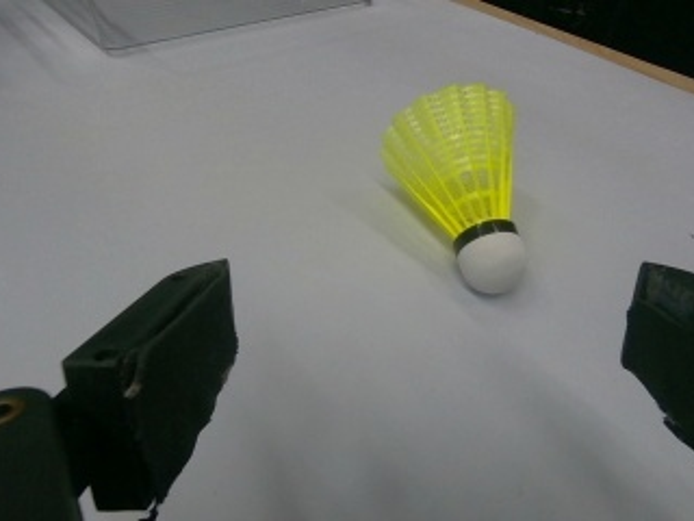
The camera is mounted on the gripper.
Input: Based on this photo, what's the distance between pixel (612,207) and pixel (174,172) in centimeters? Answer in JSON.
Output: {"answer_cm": 22.6}
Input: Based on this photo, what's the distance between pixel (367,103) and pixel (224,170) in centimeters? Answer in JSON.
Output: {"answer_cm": 11.0}
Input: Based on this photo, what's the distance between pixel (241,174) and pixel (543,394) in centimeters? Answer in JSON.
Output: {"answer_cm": 17.3}
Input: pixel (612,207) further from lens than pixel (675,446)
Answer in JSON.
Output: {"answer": true}
